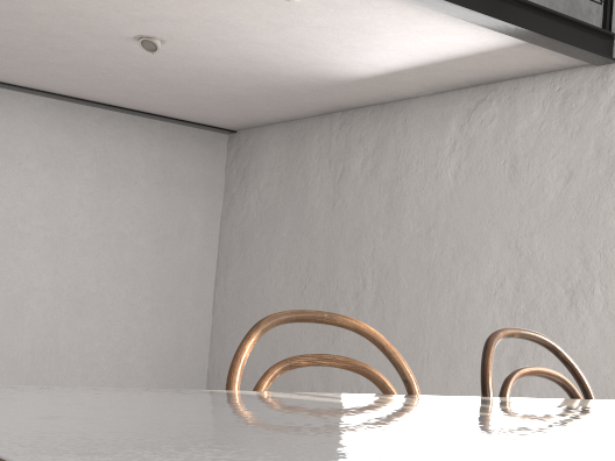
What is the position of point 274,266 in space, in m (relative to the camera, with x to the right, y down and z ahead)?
(-0.26, 0.28, 8.17)

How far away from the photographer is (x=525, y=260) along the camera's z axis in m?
5.99

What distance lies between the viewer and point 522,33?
206 inches

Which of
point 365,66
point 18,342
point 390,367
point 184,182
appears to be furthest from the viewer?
point 184,182

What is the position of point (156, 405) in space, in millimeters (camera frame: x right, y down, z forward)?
(-185, 216, 1281)

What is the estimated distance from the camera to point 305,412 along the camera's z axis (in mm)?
1331

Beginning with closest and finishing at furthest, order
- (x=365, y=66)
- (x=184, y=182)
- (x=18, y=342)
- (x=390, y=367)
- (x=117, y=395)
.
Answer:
(x=117, y=395), (x=365, y=66), (x=390, y=367), (x=18, y=342), (x=184, y=182)

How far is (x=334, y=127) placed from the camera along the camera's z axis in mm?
7725

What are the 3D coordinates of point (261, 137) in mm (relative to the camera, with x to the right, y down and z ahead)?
(-373, -758, 8552)

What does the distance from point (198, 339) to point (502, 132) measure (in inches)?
142

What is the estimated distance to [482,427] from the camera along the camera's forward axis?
1295mm

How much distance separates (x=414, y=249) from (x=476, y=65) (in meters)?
1.39

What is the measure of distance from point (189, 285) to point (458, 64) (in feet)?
11.8

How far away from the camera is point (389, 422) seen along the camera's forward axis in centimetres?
128

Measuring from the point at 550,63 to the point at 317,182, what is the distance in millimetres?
2472

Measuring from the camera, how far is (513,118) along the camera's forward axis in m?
6.22

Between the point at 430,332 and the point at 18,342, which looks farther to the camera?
the point at 18,342

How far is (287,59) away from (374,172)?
130 cm

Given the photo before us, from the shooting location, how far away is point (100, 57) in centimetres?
669

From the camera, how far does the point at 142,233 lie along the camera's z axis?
8.51m

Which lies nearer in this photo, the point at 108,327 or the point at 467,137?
the point at 467,137

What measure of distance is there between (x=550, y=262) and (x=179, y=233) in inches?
149

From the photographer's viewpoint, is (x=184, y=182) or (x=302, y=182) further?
(x=184, y=182)
